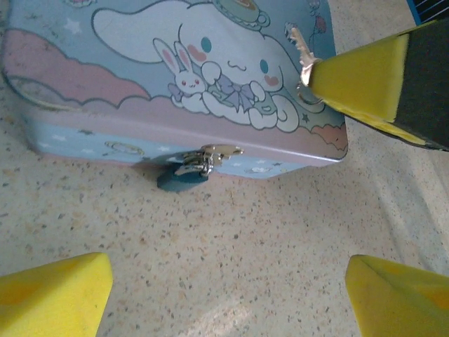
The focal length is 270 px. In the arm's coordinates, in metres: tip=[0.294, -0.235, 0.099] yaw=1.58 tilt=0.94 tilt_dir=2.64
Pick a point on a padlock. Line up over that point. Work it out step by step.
Padlock: at (183, 175)
Spot straight below the gripper: (148, 262)
Gap right in the picture: about 0.007 m
Gap up in the picture: about 0.048 m
Picture right, in the arm's axes = (cos(yaw), sin(yaw)) = (cos(1.58), sin(1.58)) = (-0.009, 1.000)
Picture up, in the arm's axes = (-sin(yaw), cos(yaw)) = (-1.000, -0.009)
Move = gap right * picture right + gap up * picture up = 0.007 * (-0.009, 1.000) + 0.048 * (-1.000, -0.009) = (-0.048, 0.007) m
New position = tip + move = (0.294, -0.235) + (-0.048, 0.007) = (0.246, -0.228) m
Length of the move = sqrt((-0.048)^2 + 0.007^2) = 0.049 m
Lined up to begin with (within 0.02 m)? 0.049 >= 0.02, so no
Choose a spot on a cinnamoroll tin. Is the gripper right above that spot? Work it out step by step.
Cinnamoroll tin: at (106, 76)
Spot straight below the gripper: (148, 262)
Gap right in the picture: about -0.045 m
Gap up in the picture: about 0.065 m
Picture right, in the arm's axes = (cos(yaw), sin(yaw)) = (cos(1.58), sin(1.58)) = (-0.009, 1.000)
Picture up, in the arm's axes = (-sin(yaw), cos(yaw)) = (-1.000, -0.009)
Move = gap right * picture right + gap up * picture up = -0.045 * (-0.009, 1.000) + 0.065 * (-1.000, -0.009) = (-0.065, -0.046) m
New position = tip + move = (0.294, -0.235) + (-0.065, -0.046) = (0.229, -0.281) m
Length of the move = sqrt((-0.065)^2 + (-0.046)^2) = 0.080 m
Lined up (within 0.02 m)? 0.080 >= 0.02, so no
